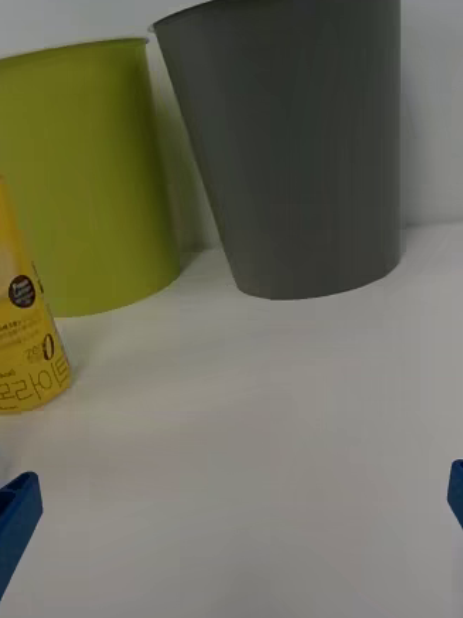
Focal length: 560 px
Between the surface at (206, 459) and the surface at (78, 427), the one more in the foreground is the surface at (206, 459).
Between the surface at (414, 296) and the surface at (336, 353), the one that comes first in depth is the surface at (336, 353).
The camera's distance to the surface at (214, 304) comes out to 49.4 cm.
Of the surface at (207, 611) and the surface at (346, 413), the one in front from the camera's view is the surface at (207, 611).
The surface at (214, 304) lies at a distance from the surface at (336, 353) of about 15.8 cm.
